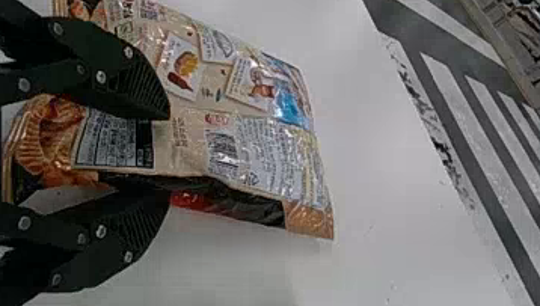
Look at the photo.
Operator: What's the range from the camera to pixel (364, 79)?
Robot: Somewhere near 17.8 in.
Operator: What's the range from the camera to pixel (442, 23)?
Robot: Somewhere near 168.4 in.
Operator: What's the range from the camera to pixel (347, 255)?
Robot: Somewhere near 10.8 in.
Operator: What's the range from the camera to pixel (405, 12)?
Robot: Somewhere near 138.4 in.
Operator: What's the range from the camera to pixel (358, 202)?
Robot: Somewhere near 12.4 in.
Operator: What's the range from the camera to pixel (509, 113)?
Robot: Somewhere near 158.2 in.
